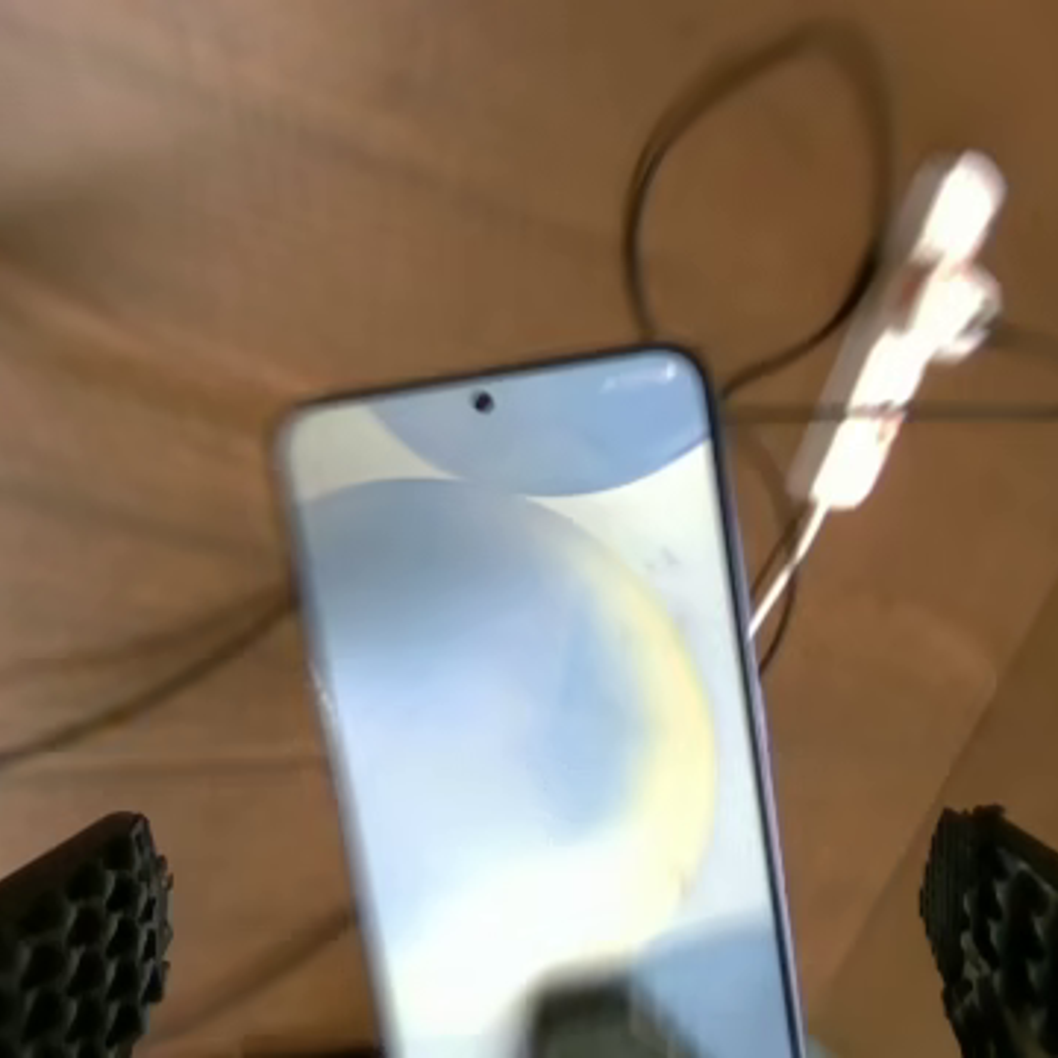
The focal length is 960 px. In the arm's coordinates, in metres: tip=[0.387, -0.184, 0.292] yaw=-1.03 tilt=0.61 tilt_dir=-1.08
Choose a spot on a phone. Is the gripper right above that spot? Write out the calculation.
Phone: pixel (509, 495)
Spot straight below the gripper: (4, 276)
Offset right in the picture ≈ 0.042 m
Offset up in the picture ≈ 0.005 m, ignoring height (the point only appears below the landing spot because of the viewpoint)
Picture right, in the arm's axes = (cos(yaw), sin(yaw)) = (cos(-1.03), sin(-1.03)) = (0.515, -0.857)
Picture up, in the arm's axes = (-sin(yaw), cos(yaw)) = (0.857, 0.515)
Move = offset right × picture right + offset up × picture up = 0.042 × (0.515, -0.857) + 0.005 × (0.857, 0.515) = (0.026, -0.033) m
New position = tip + move = (0.387, -0.184) + (0.026, -0.033) = (0.413, -0.217) m
Length of the move = √(0.026² + (-0.033)²) = 0.042 m
Lined up (within 0.02 m)? 0.042 ≥ 0.02, so no
